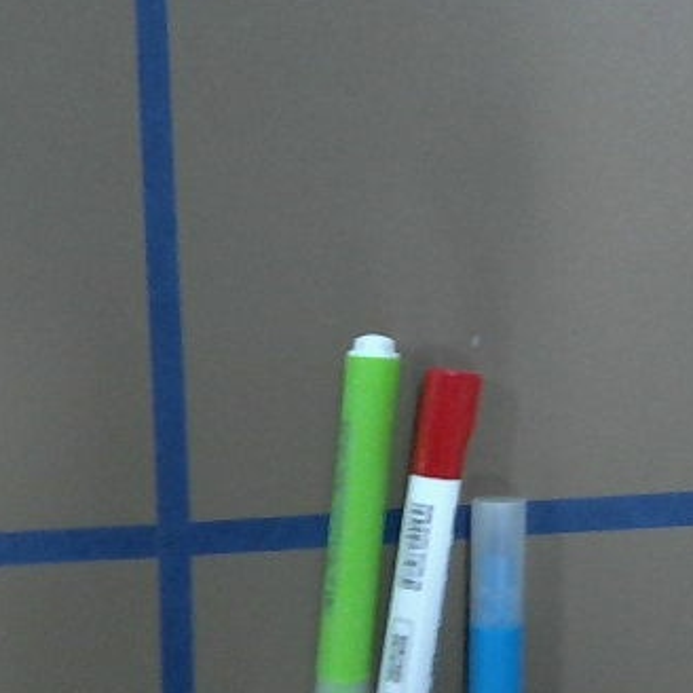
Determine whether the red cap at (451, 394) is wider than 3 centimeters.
No.
